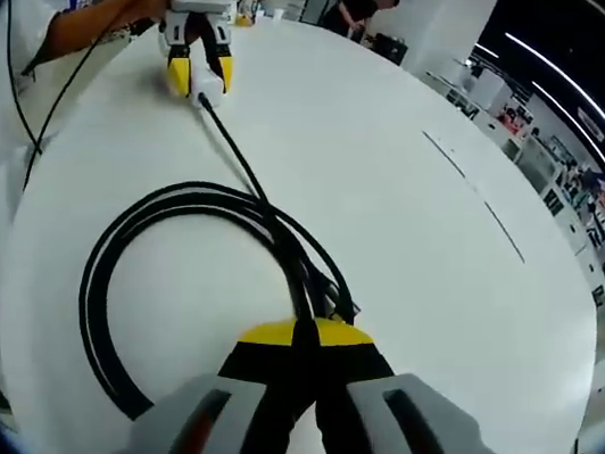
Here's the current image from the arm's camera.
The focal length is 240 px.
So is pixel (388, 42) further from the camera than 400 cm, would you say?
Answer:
No.
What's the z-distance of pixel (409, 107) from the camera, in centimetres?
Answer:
Approximately 46.9 cm.
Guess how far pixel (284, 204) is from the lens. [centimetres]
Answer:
Approximately 18.2 cm.
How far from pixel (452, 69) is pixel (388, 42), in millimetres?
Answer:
Approximately 769 mm.
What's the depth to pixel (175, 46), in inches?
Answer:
Approximately 7.3 in.
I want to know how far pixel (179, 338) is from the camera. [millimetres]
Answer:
Approximately 105 mm.
